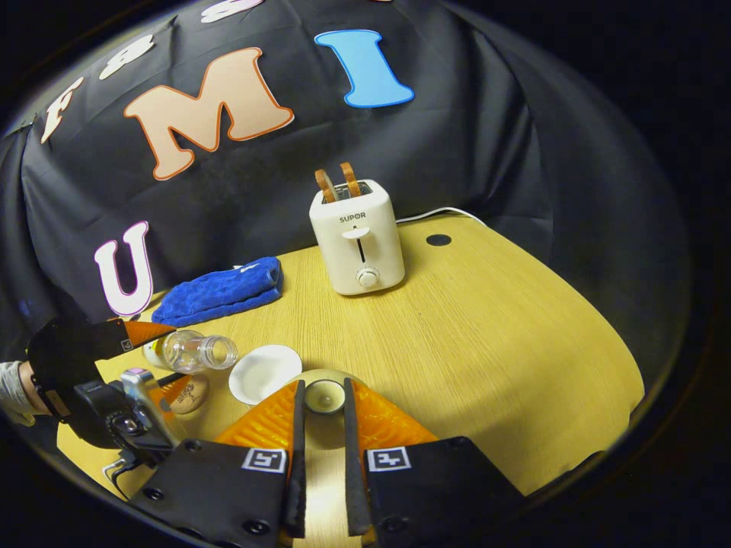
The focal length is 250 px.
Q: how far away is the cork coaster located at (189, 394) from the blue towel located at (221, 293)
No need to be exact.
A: About 28 centimeters apart.
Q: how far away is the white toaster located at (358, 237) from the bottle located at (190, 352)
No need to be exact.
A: About 26 centimeters apart.
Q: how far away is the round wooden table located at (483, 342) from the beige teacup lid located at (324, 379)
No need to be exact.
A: About 22 centimeters apart.
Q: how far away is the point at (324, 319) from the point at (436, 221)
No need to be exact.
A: About 43 centimeters apart.
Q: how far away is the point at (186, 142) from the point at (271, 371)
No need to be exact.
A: About 60 centimeters apart.
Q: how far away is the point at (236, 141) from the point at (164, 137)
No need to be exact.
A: About 21 centimeters apart.
